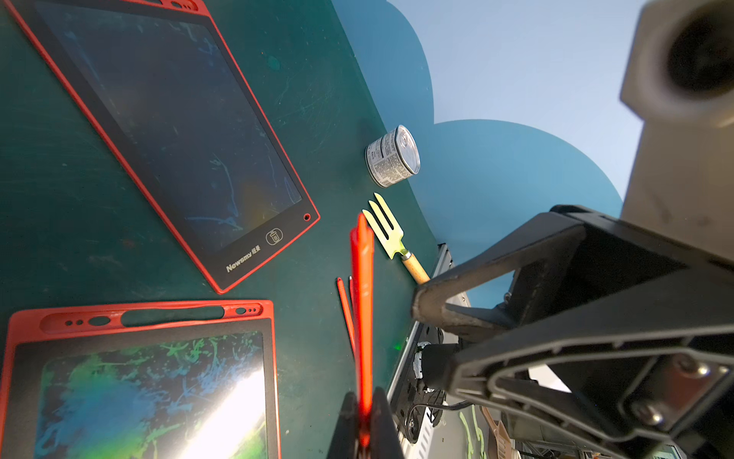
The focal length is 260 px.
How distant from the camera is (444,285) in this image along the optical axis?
109 mm

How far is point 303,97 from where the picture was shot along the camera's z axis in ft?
1.062

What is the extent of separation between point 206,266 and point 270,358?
89mm

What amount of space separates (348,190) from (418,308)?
270 mm

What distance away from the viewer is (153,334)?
0.536 feet

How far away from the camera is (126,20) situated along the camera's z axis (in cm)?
18.8

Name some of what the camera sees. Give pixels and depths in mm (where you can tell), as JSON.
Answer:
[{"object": "red stylus", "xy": [365, 298]}, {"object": "tin can", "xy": [393, 157], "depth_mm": 382}, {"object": "fork", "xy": [387, 228], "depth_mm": 409}, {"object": "writing tablet", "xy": [150, 389], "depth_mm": 157}]

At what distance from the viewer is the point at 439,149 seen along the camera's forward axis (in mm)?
521

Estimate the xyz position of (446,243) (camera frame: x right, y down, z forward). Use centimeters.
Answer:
(20.1, -0.7, 61.5)

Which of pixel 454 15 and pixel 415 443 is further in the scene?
pixel 454 15

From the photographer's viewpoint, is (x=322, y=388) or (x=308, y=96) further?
(x=308, y=96)

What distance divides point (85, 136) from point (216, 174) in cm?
7.6

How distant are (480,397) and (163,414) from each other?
0.185m

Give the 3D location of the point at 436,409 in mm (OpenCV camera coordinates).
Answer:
(117, 242, 411)

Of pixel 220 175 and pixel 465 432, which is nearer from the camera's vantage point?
pixel 220 175

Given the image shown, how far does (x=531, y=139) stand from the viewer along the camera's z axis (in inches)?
18.32

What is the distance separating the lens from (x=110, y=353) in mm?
146

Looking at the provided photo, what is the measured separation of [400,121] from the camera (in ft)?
1.693
